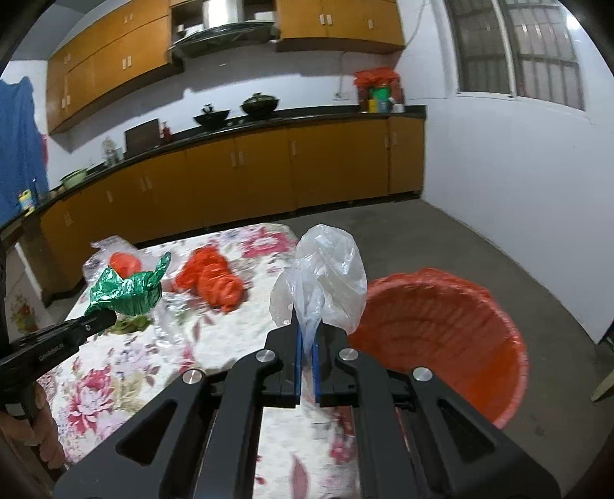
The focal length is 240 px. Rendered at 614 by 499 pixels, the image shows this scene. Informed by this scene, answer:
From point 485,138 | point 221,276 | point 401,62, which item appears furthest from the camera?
point 401,62

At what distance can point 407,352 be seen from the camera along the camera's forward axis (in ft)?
1.317

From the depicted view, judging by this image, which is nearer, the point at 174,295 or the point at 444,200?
the point at 174,295

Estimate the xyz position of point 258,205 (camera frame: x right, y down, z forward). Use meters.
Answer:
(-0.370, -0.339, 1.760)

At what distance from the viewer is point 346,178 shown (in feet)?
5.861

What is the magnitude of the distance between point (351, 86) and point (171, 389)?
2496 mm

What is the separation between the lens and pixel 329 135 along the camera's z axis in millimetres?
1592

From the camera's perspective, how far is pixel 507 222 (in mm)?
1079

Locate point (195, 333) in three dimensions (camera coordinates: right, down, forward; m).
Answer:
(-0.159, 0.121, 0.299)

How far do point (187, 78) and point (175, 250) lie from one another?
2.044 m

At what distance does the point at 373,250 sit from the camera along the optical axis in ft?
4.484

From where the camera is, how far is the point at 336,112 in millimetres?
1987

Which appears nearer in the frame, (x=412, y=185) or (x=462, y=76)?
(x=462, y=76)

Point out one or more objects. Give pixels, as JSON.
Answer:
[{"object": "clear bag", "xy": [326, 280]}]

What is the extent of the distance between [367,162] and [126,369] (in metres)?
1.890

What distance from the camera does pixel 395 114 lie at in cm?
157.9

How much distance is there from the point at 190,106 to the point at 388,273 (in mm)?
2141

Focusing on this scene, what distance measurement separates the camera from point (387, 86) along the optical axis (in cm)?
170.3
